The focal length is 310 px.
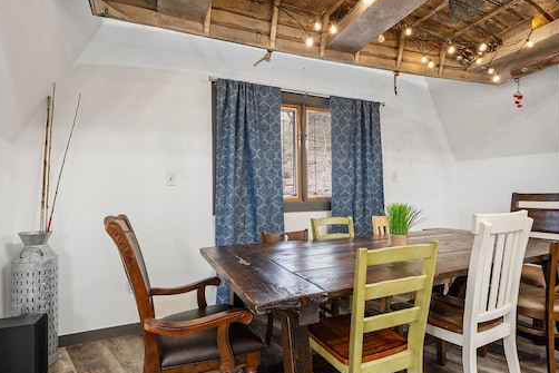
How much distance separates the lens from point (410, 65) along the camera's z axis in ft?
10.7

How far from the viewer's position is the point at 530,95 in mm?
3516

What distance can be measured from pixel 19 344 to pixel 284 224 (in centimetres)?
224

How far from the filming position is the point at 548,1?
2.59 metres

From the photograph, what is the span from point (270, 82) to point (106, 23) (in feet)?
5.05

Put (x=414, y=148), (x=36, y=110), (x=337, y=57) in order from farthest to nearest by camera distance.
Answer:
(x=414, y=148)
(x=337, y=57)
(x=36, y=110)

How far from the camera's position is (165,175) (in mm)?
2779

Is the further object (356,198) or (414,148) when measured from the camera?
(414,148)

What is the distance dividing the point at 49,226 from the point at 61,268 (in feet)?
1.16

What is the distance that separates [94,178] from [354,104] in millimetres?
2827

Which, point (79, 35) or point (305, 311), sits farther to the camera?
point (79, 35)

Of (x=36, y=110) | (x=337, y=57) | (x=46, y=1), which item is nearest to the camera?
(x=46, y=1)

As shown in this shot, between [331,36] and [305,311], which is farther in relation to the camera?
[331,36]

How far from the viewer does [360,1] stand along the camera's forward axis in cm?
230

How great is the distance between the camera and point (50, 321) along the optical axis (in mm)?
2102

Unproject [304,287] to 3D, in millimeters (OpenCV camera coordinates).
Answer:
(104, 421, 1271)

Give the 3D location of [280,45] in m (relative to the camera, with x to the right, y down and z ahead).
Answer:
(0.00, -1.24, 2.71)

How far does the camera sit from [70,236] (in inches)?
96.1

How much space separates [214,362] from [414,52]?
340 centimetres

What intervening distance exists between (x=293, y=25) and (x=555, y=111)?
301 cm

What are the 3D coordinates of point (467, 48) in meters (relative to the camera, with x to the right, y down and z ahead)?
(1.95, -1.44, 3.23)

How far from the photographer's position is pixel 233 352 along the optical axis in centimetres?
137

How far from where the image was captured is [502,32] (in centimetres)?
312
